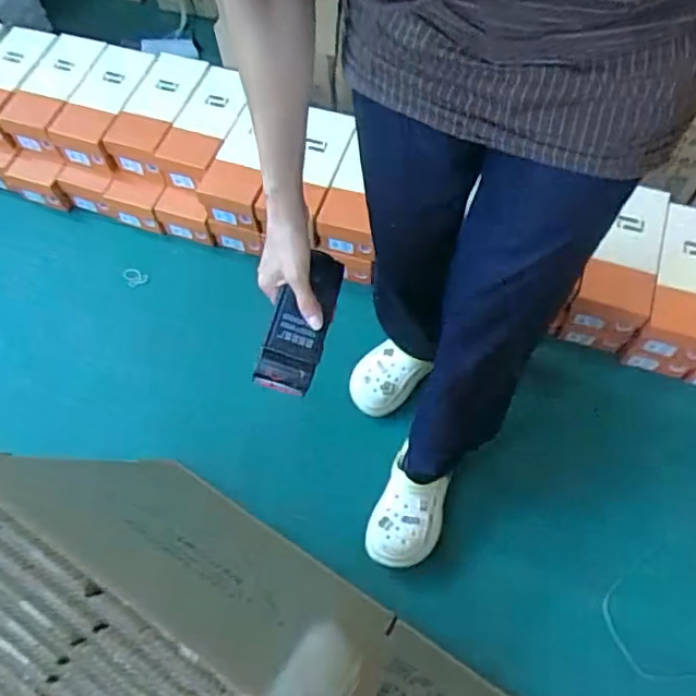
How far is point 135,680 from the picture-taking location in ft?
1.82

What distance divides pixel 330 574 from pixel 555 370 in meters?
0.60

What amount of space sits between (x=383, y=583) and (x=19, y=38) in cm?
141.6

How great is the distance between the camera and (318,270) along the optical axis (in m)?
0.65

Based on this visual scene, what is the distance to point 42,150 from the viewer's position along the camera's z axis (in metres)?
1.34

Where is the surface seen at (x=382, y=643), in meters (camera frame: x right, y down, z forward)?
(0.059, 0.505, 1.058)

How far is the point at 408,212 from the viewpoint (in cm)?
76.7

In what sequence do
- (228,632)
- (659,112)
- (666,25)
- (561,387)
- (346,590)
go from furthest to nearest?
(561,387) > (346,590) > (228,632) > (659,112) > (666,25)

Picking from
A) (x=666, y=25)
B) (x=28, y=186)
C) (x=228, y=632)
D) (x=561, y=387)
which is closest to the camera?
(x=666, y=25)

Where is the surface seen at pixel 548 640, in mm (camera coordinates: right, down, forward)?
(350, 512, 1081)

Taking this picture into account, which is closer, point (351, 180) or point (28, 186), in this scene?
point (351, 180)

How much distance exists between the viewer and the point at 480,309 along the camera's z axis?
0.79 metres

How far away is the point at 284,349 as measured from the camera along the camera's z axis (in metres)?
0.63

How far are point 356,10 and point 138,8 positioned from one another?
1.46 meters

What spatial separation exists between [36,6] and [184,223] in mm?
753

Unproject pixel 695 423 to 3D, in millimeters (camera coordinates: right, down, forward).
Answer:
(686, 150, 1220)

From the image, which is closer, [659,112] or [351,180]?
[659,112]

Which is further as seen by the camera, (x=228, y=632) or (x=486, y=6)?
(x=228, y=632)

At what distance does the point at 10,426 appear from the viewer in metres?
1.37

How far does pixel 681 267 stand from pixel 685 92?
679mm

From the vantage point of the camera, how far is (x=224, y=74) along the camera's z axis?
1.34 meters

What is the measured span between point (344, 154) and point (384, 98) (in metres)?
0.59

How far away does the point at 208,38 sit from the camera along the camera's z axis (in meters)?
1.63
